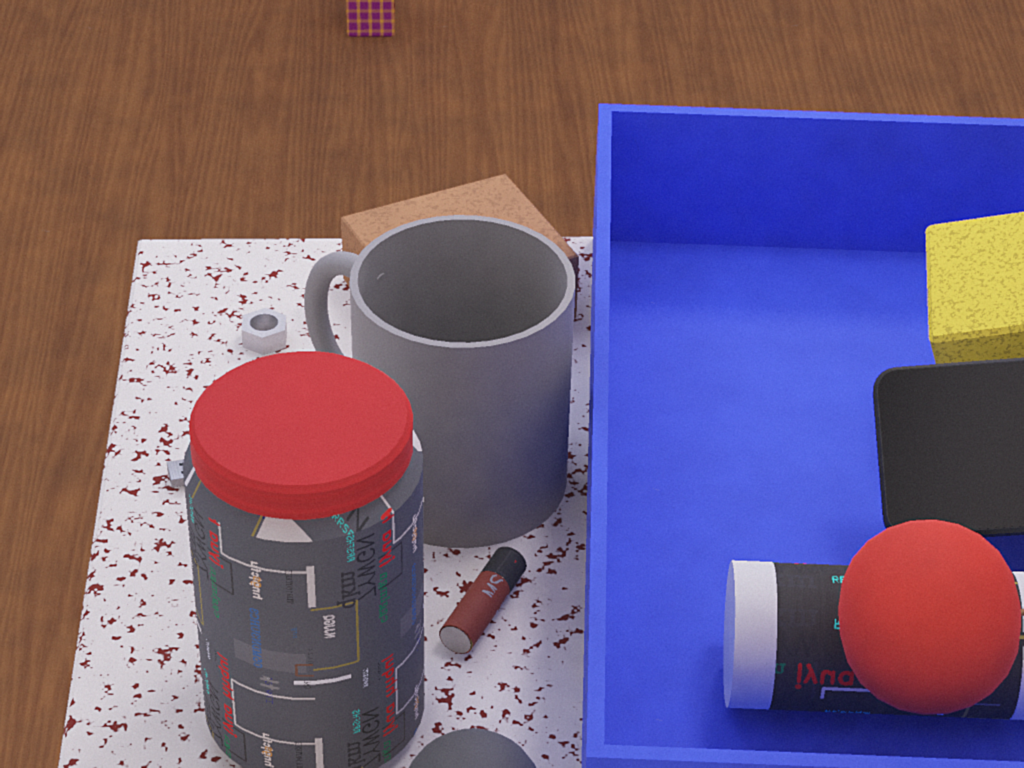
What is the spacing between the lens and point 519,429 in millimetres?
916

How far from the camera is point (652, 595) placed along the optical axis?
923mm

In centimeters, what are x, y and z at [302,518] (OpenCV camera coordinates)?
(-6.8, 4.4, 76.4)

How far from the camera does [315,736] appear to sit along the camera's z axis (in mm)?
824

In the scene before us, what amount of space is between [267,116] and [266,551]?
1612mm

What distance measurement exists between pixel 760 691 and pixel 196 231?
55.57 inches

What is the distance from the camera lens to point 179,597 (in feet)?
3.023

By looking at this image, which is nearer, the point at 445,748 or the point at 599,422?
the point at 445,748

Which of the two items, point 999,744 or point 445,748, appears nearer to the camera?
point 445,748

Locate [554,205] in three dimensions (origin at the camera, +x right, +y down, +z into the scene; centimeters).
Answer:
(4.0, -16.9, 222.7)

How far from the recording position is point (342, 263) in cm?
95.0

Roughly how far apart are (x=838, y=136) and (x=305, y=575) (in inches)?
16.03

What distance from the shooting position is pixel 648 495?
0.970m

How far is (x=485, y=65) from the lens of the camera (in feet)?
7.959

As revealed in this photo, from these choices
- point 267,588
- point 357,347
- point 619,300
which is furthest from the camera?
point 619,300

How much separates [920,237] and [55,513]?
0.964 m

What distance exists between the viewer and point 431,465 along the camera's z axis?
921 mm
